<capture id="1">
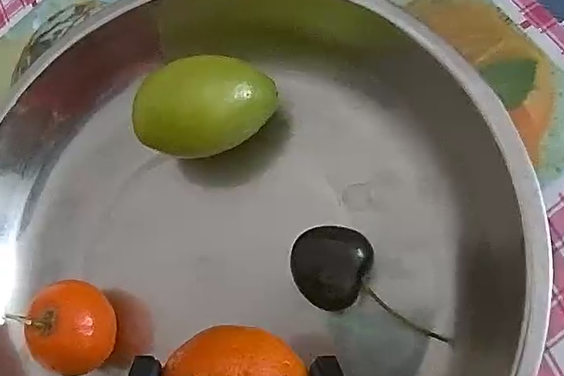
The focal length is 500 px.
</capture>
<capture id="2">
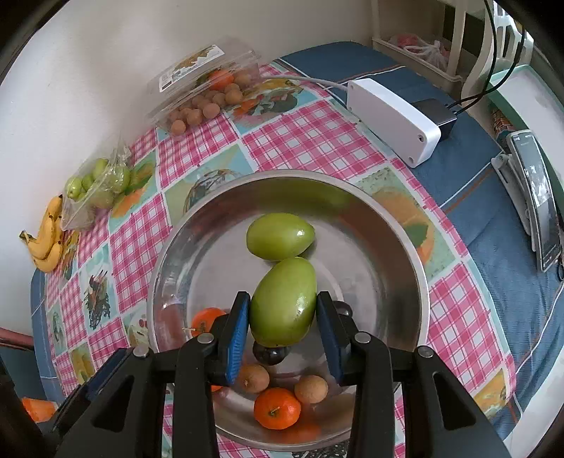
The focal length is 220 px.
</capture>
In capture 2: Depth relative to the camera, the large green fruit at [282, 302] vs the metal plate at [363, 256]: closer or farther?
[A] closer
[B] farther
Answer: A
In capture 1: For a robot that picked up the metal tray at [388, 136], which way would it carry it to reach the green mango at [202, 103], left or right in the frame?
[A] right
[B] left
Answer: B
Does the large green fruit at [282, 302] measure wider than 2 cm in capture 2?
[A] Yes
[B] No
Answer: A
